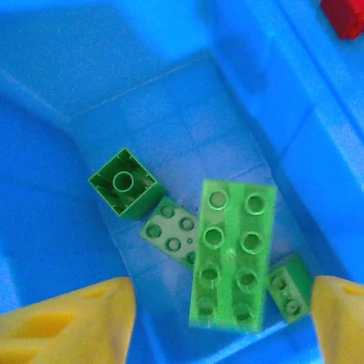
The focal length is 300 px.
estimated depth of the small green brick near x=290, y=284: 17.9 cm
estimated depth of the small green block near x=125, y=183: 19.1 cm
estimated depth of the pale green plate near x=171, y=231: 19.6 cm
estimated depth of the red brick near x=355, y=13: 21.5 cm
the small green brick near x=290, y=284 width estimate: 2.8 cm
